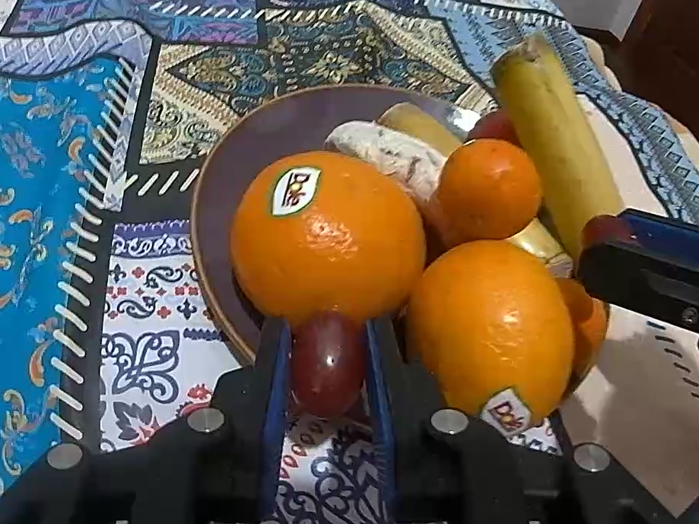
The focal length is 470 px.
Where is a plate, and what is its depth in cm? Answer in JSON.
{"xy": [289, 125], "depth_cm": 22.9}
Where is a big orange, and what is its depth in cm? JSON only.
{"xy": [327, 232], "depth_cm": 13.7}
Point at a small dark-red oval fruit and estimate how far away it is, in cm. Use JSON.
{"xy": [327, 345], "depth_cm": 11.2}
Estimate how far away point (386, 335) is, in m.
0.11
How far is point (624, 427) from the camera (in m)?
0.16
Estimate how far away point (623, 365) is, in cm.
18.3
